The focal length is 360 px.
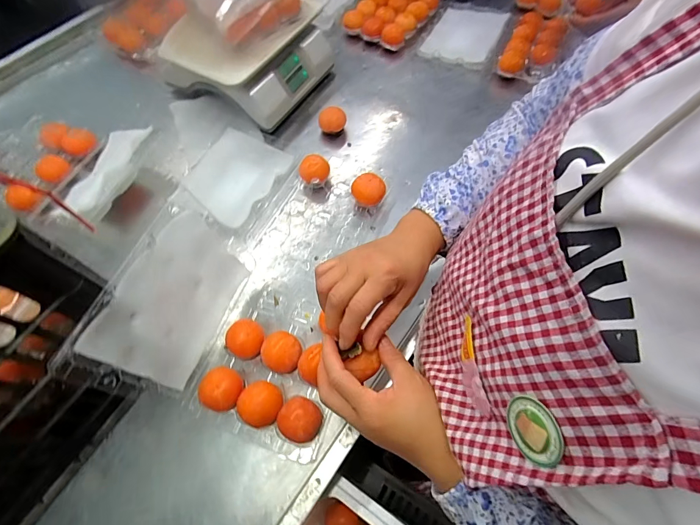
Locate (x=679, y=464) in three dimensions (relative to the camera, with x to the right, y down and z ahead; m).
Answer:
(0.135, 0.083, 0.146)

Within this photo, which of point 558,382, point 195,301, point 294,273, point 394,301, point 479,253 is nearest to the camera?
point 558,382

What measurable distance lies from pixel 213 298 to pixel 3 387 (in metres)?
0.223

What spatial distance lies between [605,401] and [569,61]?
29.3cm

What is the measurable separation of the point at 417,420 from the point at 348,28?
86.6 cm

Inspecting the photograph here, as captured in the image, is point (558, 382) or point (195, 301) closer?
point (558, 382)

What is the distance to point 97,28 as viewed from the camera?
2.772ft

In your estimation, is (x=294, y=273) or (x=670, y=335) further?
(x=294, y=273)

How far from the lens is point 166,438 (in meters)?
0.462

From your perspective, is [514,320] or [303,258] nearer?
[514,320]

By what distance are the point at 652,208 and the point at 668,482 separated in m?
0.120

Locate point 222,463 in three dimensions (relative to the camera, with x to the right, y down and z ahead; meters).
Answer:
(-0.161, 0.255, 0.451)

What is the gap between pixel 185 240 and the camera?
1.410 ft

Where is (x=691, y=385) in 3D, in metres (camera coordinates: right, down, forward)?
(0.144, 0.052, 0.150)

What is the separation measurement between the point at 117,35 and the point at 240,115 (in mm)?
457

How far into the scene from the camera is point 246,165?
66.7 cm

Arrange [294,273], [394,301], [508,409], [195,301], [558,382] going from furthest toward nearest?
[294,273]
[195,301]
[394,301]
[508,409]
[558,382]

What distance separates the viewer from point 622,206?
18.3 cm

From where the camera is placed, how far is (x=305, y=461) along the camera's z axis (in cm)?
43.4

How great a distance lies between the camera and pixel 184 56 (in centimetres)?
64.3

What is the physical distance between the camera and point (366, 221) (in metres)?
0.595

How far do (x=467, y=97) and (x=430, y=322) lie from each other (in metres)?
0.576

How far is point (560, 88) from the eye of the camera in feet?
1.053
